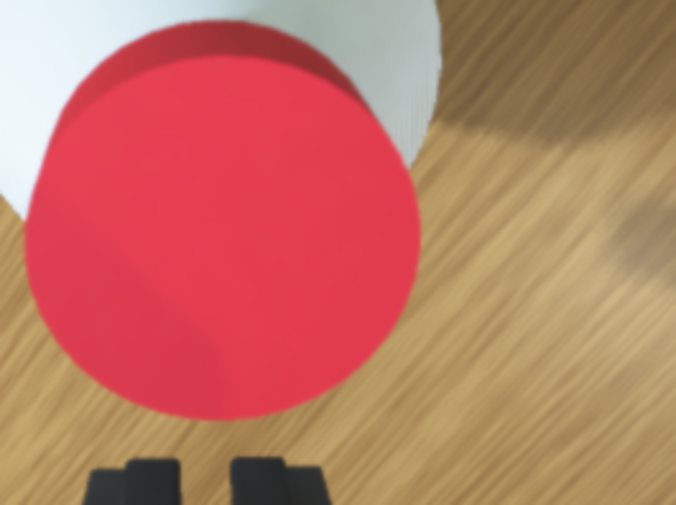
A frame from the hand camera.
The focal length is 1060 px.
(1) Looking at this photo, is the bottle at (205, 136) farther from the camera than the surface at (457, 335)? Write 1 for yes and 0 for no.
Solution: 0
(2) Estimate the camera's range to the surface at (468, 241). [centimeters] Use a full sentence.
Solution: From where the picture was taken, the surface at (468, 241) is about 28.0 centimeters away.
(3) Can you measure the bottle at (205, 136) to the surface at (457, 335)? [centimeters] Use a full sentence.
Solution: Between the bottle at (205, 136) and the surface at (457, 335), the distance is 22.1 centimeters.
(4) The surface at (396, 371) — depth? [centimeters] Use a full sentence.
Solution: The z-distance from the camera to the surface at (396, 371) is 29.3 centimeters.
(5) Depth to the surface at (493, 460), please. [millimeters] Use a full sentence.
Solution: The surface at (493, 460) has a depth from the camera of 309 millimeters.
